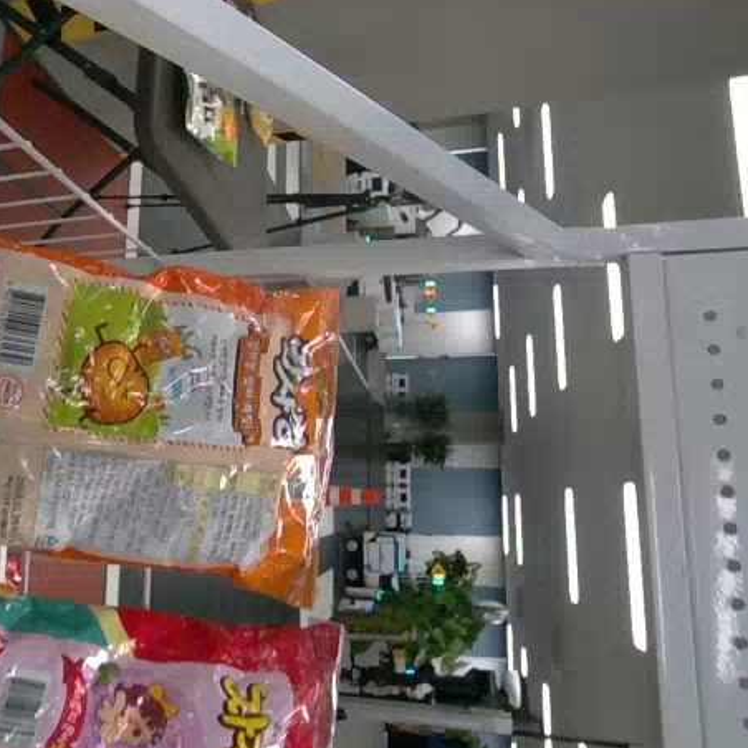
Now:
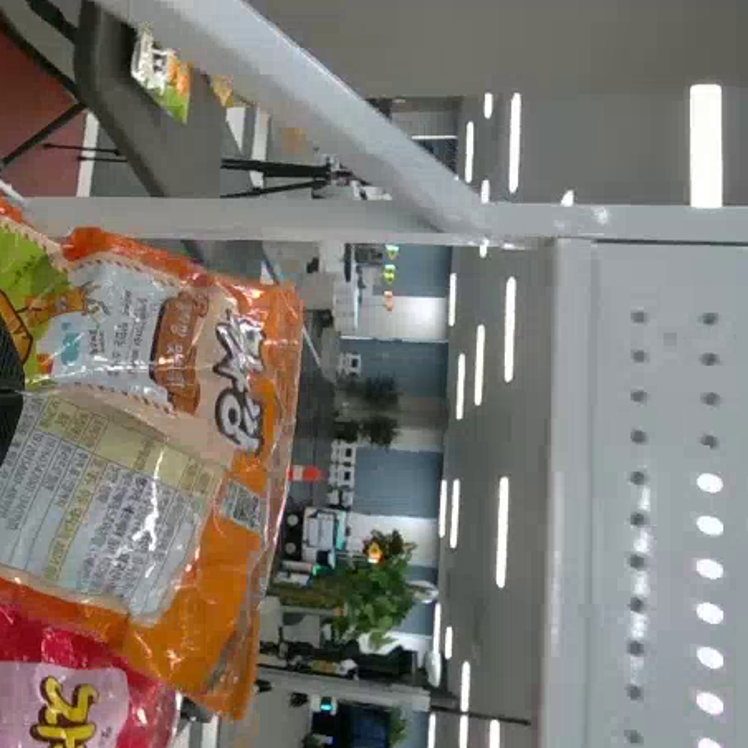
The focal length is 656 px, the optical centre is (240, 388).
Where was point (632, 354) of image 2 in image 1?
[708, 349]
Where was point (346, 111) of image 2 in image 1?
[454, 173]
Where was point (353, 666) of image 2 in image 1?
[429, 689]
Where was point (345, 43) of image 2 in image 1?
[375, 75]
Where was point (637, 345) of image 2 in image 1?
[711, 340]
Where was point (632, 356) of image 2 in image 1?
[708, 351]
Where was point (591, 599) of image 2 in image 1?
[692, 562]
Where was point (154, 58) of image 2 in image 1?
[205, 111]
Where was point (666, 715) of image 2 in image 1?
out of view
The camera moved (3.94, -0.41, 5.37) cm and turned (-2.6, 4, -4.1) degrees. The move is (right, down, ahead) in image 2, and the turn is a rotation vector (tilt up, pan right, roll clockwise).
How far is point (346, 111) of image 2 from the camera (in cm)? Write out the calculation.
In image 1: (454, 173)
Lens distortion: small
Without the rotation = (454, 173) rotated by (2.6, -4, 4.1) degrees = (423, 159)
Disparity in x = 423 - 346 = 77 px
Pixels from centre = 423 - 240 = 183 px
Depth = (focal length * move right - pixels from centre * move ahead) / disparity = (656 * 3.94 - 183 * 5.37) / 77 = (2584.64 - 982.71) / 77 = 1601.93 / 77 = 20.8 cm
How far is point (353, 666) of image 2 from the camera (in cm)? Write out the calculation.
In image 1: (429, 689)
Lens distortion: small
Without the rotation = (429, 689) rotated by (2.6, -4, 4.1) degrees = (357, 660)
Disparity in y = 660 - 666 = -6 px, too small to triangulate
Estimated depth: about 362.9 cm
